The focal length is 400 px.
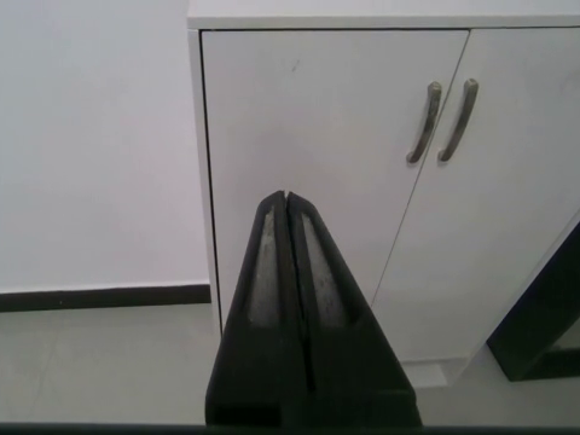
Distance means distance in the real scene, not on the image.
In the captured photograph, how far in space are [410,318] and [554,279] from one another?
0.29 m

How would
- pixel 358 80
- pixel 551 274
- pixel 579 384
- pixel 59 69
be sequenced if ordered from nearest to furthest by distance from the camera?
pixel 358 80 → pixel 59 69 → pixel 551 274 → pixel 579 384

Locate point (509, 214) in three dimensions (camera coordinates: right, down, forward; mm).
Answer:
(262, -3, 500)

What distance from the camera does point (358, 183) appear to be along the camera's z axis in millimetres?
423

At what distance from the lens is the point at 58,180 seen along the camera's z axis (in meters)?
0.64

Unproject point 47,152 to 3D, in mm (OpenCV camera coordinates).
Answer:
(-395, -106, 606)

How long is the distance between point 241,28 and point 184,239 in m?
0.54

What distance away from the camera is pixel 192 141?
0.63 metres

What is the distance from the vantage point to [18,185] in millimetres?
635

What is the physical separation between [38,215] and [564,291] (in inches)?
36.48

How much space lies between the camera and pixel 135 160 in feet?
2.09

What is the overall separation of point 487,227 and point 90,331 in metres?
0.78

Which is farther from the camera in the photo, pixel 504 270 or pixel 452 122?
pixel 504 270

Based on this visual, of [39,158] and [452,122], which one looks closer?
[452,122]

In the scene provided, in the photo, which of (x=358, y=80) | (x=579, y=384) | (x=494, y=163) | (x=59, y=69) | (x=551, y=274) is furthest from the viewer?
(x=579, y=384)

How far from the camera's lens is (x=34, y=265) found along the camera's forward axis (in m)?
0.76

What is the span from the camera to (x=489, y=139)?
0.42 metres

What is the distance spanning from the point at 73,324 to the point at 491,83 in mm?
875

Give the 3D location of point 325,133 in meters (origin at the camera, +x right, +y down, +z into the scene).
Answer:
(0.032, -0.079, 0.375)

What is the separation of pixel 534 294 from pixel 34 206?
921 millimetres

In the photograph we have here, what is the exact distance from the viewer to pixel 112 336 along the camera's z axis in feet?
2.68

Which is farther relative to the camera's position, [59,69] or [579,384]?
[579,384]

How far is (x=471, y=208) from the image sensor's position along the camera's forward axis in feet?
1.58
